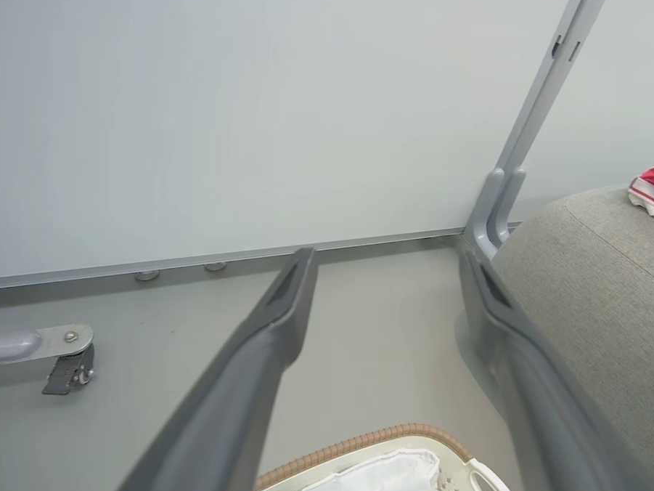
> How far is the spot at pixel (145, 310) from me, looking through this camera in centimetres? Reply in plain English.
62.8 cm, roughly.
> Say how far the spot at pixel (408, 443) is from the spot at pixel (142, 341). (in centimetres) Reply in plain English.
I get 43.0 cm.
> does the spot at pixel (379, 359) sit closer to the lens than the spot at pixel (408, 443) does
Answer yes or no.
No.
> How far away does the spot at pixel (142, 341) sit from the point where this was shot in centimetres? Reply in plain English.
It's about 58.5 cm away.
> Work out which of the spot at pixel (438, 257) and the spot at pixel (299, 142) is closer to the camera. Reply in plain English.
The spot at pixel (299, 142) is closer.
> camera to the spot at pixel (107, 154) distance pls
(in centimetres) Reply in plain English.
Somewhere near 47.5 cm.
